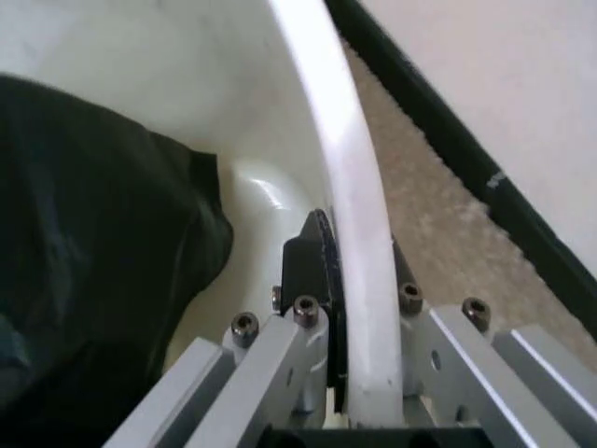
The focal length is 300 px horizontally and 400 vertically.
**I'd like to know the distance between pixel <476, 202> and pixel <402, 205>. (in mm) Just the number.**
91

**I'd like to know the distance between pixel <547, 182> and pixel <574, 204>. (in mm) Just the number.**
28

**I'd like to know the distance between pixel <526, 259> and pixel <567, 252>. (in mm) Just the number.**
42

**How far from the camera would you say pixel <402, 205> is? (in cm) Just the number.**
37.2

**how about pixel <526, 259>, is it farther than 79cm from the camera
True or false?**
false

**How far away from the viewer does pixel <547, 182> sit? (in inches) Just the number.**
11.8

